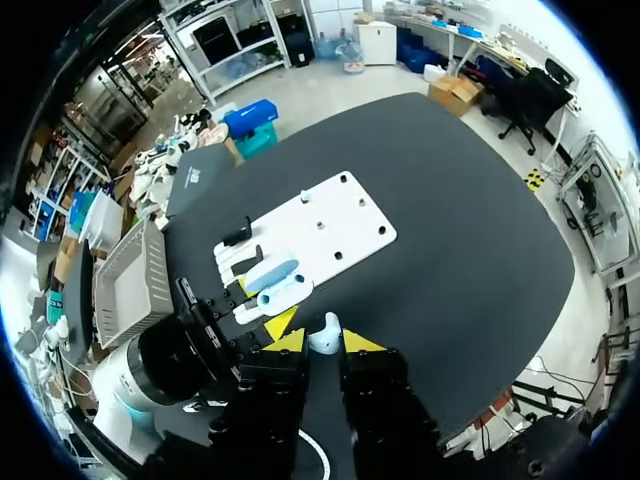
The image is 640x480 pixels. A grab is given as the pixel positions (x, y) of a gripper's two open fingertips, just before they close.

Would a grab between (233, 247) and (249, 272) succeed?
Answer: No

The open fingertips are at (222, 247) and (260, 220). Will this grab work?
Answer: Yes

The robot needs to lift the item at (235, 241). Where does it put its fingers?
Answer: [[242, 255], [243, 221]]

